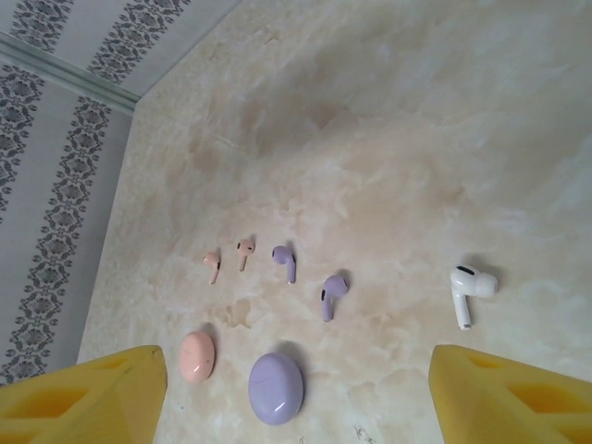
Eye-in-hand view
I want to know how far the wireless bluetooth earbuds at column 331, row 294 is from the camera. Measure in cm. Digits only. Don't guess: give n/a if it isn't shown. 25.3
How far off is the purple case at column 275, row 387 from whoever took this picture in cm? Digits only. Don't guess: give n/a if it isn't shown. 25.5
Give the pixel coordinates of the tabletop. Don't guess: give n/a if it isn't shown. column 398, row 139
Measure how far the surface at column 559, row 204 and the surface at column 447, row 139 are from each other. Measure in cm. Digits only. 7.5
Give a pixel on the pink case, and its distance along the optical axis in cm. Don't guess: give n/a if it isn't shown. column 196, row 356, 34.3 cm
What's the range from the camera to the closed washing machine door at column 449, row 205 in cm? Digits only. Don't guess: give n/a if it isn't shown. n/a
